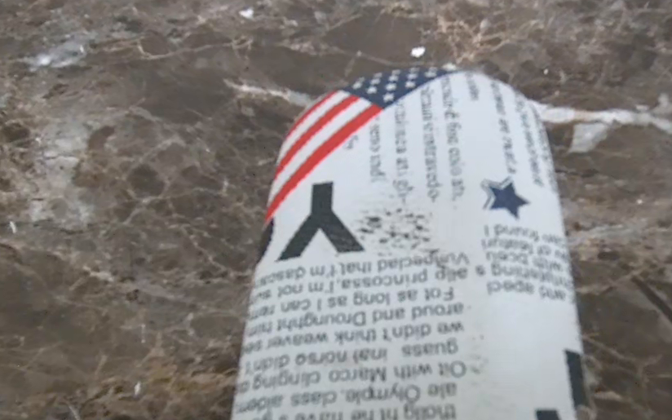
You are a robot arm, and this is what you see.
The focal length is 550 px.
<question>From where this photo was taken, how far away is the spot at x=594, y=251? In mm, please.</question>
<answer>Close to 131 millimetres.</answer>
<question>Guess how far the spot at x=381, y=171 is from the lens. In mm, please.</question>
<answer>Depth: 110 millimetres.</answer>
<question>Which would the camera see as farther away: the spot at x=0, y=413 or the spot at x=265, y=137?</question>
<answer>the spot at x=265, y=137</answer>
<question>camera distance: the spot at x=152, y=418 less than the spot at x=397, y=403? Reply YES or NO.</question>
<answer>NO</answer>
<question>If I drew a straight line from the spot at x=408, y=146 to the spot at x=152, y=418, how long would it be? In mm, please.</question>
<answer>Straight line: 78 millimetres.</answer>
<question>What is the direct line distance between the spot at x=265, y=137 and the spot at x=0, y=413? In mm, please.</question>
<answer>Around 87 millimetres.</answer>
